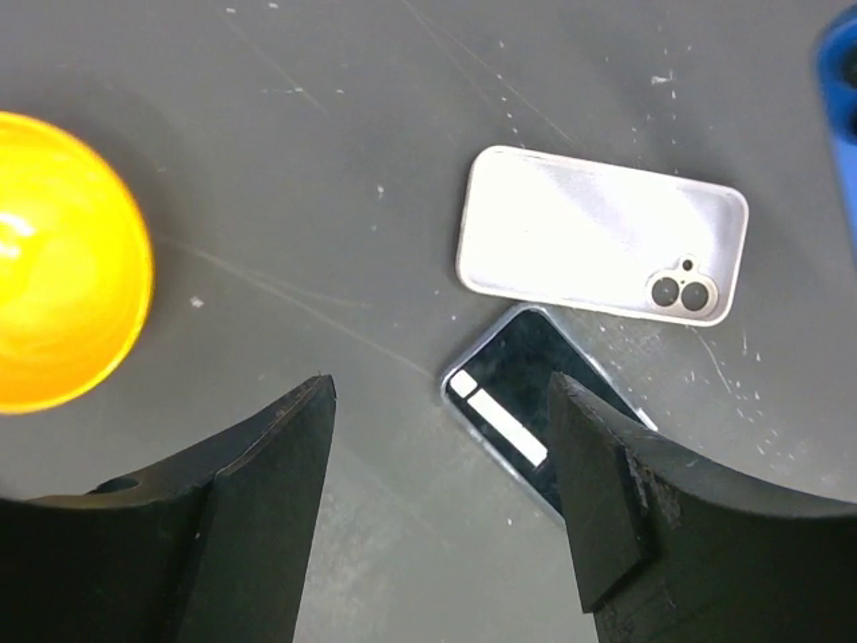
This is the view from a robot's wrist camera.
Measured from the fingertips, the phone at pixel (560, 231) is 16 cm away.
